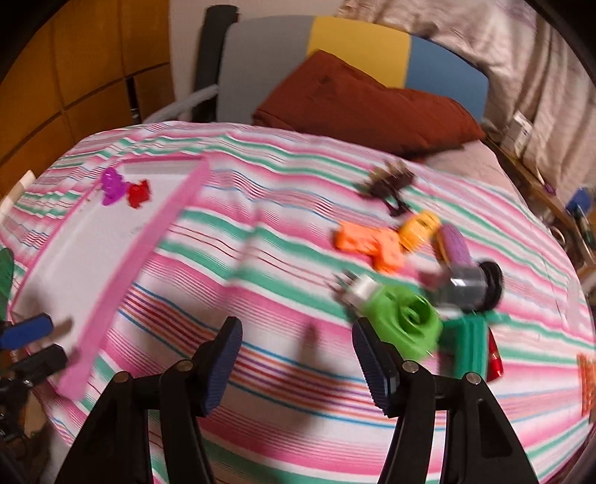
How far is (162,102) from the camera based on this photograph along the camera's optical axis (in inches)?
37.04

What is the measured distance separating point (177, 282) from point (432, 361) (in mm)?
228

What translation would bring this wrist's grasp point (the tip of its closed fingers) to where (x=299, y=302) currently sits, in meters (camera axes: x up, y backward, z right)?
(0.003, -0.049, 0.001)

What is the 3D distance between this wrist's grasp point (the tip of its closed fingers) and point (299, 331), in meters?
0.04

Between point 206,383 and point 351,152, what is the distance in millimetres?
376

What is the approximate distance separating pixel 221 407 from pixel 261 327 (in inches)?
2.64

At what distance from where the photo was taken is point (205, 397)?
64mm

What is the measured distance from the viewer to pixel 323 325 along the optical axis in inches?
6.64

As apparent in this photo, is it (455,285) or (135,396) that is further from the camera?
(455,285)

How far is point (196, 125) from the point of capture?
0.40 metres

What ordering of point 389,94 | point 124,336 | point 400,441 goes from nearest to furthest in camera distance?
point 400,441, point 124,336, point 389,94

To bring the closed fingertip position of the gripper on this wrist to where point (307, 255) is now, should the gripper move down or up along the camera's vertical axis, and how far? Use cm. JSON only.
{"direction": "up", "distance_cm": 4.1}

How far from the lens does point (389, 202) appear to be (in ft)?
0.91

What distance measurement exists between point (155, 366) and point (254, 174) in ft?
0.81

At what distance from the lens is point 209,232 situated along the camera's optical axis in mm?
216

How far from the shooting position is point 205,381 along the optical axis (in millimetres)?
69

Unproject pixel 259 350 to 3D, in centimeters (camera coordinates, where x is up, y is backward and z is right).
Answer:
(-6.4, -15.2, -2.6)

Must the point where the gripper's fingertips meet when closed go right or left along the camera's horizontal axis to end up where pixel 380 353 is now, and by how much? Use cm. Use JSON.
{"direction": "right", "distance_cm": 3.3}

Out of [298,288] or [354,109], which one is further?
[354,109]

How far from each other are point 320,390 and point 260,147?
1.101 feet

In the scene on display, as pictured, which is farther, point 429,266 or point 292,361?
point 429,266

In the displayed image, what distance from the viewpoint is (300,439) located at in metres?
0.12

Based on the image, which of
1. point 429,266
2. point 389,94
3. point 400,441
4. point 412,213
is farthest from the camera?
point 389,94

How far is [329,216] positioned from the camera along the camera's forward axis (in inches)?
9.52

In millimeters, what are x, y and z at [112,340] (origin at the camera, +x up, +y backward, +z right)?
(-67, -135, -153)

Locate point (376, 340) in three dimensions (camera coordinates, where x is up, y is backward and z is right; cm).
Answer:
(-3.5, -9.3, 3.5)

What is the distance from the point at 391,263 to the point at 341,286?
5.1 cm
